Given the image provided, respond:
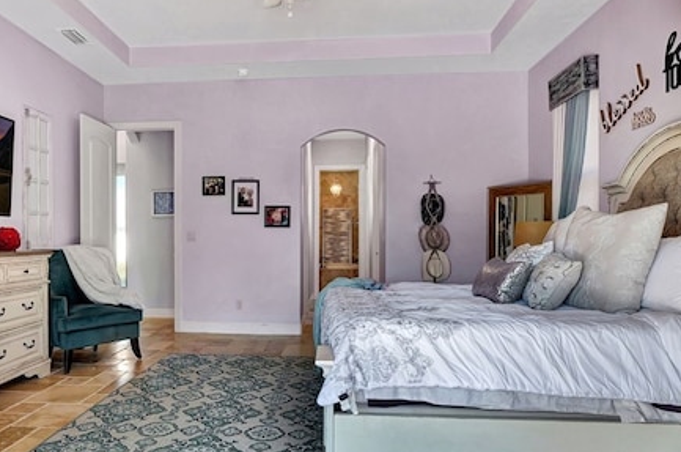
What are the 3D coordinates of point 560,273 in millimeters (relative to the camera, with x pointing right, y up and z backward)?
(1158, -257, -2650)

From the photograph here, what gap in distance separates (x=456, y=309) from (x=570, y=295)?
0.72 meters

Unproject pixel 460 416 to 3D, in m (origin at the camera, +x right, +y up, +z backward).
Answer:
(0.49, -0.79, -1.99)

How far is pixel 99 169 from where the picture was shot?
16.5ft

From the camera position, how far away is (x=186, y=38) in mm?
4743

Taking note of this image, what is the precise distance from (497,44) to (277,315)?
11.8 feet

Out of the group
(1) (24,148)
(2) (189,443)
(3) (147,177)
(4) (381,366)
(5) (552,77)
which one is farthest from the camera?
(3) (147,177)

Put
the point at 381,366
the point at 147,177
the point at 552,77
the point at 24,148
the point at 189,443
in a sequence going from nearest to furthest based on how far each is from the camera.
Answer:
1. the point at 381,366
2. the point at 189,443
3. the point at 24,148
4. the point at 552,77
5. the point at 147,177

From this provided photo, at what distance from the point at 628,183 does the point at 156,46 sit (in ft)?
14.7

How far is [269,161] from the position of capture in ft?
17.8

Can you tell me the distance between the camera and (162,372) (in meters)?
3.66

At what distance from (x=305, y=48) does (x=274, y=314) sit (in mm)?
2931

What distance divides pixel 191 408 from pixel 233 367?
975mm

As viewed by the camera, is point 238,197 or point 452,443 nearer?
point 452,443

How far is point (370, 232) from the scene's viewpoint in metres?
7.53

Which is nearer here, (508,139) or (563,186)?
(563,186)

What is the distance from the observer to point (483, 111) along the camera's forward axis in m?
5.46

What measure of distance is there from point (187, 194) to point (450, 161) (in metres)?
3.05

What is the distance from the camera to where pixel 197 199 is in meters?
5.42

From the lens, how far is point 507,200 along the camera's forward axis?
5181mm

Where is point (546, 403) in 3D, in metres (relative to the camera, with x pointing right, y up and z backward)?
(0.84, -0.74, -2.02)

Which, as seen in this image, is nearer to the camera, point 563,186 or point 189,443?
point 189,443

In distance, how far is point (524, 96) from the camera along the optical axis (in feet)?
17.9
